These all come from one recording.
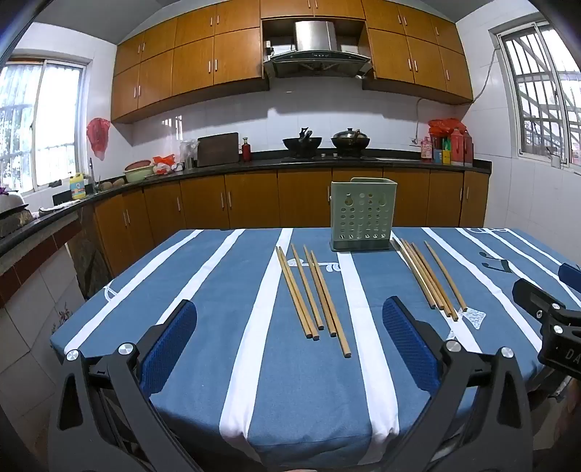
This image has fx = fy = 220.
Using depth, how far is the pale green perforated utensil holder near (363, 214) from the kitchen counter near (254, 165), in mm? 1251 mm.
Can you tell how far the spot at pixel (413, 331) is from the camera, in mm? 73 mm.
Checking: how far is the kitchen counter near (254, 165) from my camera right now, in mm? 1519 mm.
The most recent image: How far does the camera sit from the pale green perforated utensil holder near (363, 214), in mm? 423 mm.
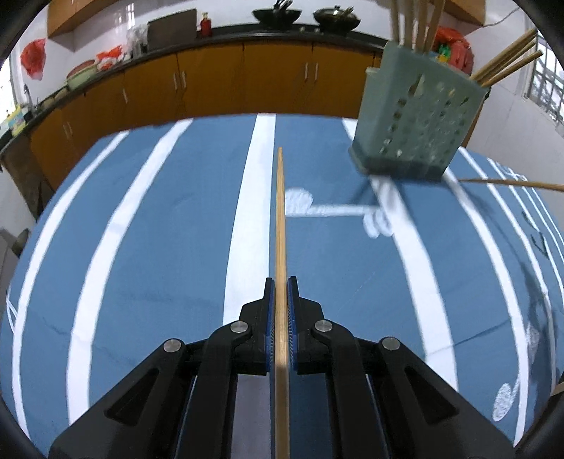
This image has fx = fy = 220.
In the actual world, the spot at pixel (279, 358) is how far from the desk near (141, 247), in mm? 138 mm.
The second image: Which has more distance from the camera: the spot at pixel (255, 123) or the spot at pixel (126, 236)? The spot at pixel (255, 123).
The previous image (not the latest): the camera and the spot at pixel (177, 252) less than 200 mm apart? No.
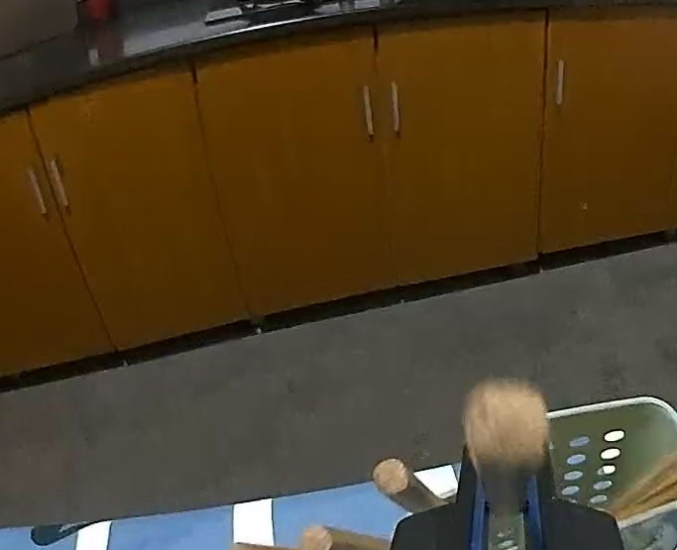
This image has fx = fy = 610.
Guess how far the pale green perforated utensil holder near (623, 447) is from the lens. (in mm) 259 mm.
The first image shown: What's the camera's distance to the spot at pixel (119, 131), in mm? 1687 mm.
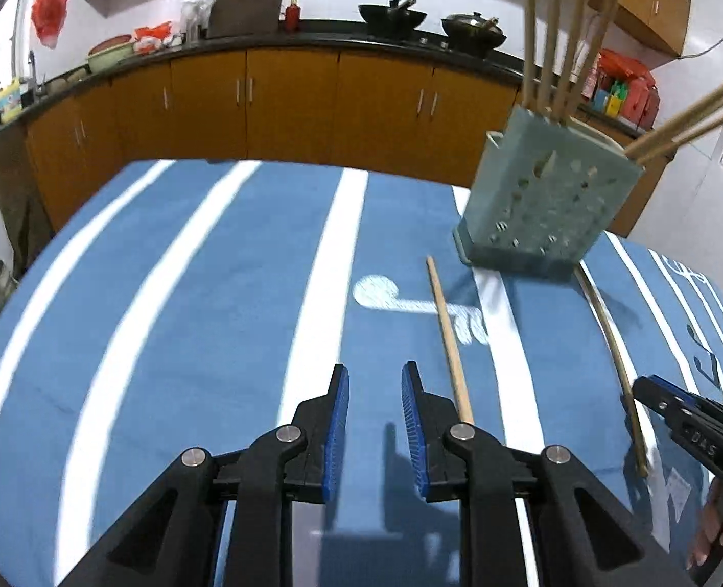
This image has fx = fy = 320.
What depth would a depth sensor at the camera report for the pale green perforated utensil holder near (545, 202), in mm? 207 mm.
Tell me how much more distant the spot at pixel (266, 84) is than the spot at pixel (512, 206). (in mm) 817 mm.
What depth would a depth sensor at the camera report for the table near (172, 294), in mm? 202 mm.
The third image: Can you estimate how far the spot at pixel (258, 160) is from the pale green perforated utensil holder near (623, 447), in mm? 1141 mm.
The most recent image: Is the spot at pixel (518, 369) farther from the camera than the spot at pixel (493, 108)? No.
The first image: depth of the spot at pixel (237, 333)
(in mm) 248 mm.
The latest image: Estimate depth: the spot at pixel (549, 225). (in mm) 224 mm.
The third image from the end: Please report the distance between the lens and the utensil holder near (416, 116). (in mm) 157 mm.
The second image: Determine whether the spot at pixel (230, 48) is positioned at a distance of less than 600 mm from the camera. No.
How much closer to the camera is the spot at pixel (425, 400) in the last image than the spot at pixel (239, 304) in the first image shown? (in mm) 209 mm.
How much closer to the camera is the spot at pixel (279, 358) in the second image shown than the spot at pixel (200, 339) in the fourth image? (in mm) 99 mm.
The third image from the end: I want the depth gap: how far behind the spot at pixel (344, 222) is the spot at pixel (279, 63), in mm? 774 mm.
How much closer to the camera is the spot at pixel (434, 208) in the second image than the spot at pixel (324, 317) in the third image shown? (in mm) 1396 mm.
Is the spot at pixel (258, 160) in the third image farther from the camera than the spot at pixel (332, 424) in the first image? Yes.
